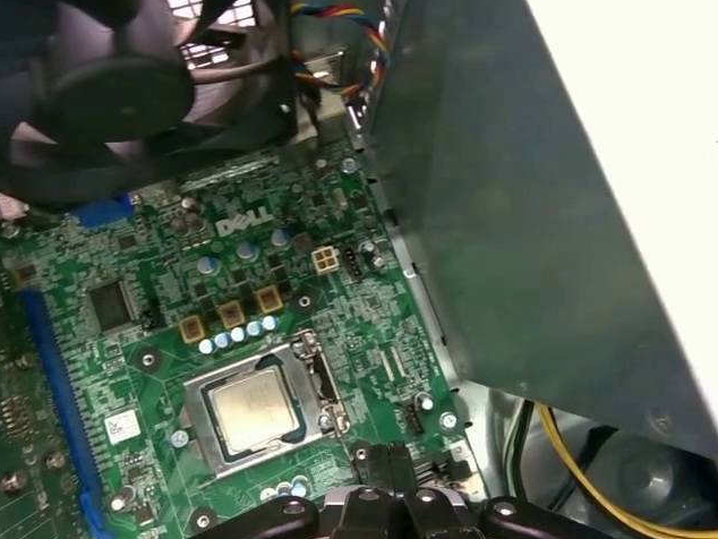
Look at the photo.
**Give the depth of point (x=426, y=130) relative to the camera. Answer in inches. No need to be exact. Spell it out.**
six inches

**What's the distance from my viewpoint to point (x=592, y=57)? Answer in inches. No need to be exact. Spell it out.**
three inches

**i need the depth for point (x=309, y=327)
Answer in inches. No need to be exact. Spell it out.**
eight inches

**Along the viewing direction, how far away is point (x=280, y=408)? Answer in inches. No need to be exact. Spell it out.**
eight inches

**Which one's further back, point (x=607, y=384) or point (x=241, y=50)?**
point (x=241, y=50)

**what is distance of point (x=268, y=130) to the camera
Answer in inches. No need to be exact. Spell it out.**
six inches

